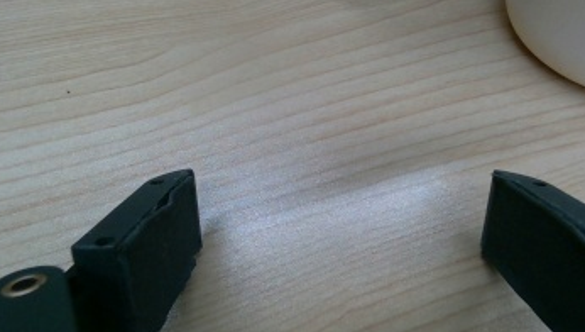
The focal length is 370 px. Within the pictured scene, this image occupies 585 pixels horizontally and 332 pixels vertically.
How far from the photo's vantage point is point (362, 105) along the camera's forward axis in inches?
4.90

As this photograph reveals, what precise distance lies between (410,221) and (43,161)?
114 millimetres

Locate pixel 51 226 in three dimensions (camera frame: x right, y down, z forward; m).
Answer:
(-0.069, 0.017, 0.106)

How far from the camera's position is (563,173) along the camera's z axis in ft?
0.36

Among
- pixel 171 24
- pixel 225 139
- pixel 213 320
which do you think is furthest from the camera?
pixel 171 24

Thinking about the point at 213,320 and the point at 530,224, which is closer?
the point at 530,224

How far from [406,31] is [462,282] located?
95 millimetres

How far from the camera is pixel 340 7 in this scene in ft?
0.49

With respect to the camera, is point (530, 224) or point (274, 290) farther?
point (274, 290)

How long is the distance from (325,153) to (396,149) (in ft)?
0.07

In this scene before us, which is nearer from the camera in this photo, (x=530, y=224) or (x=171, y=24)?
(x=530, y=224)

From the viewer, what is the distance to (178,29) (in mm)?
145

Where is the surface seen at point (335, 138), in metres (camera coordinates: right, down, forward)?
(0.014, -0.009, 0.118)

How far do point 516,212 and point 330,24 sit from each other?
100 mm

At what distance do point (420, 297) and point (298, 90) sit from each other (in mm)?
76

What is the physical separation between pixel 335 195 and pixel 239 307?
41mm

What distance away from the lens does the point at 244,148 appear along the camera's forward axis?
0.12m

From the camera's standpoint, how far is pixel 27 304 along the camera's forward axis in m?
0.05

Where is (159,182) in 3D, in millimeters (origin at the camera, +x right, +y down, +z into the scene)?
(-30, 4, 83)

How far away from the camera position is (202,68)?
0.13m

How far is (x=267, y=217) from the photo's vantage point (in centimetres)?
10.6

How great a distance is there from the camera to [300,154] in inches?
4.56

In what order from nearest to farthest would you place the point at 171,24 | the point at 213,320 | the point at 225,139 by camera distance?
the point at 213,320
the point at 225,139
the point at 171,24
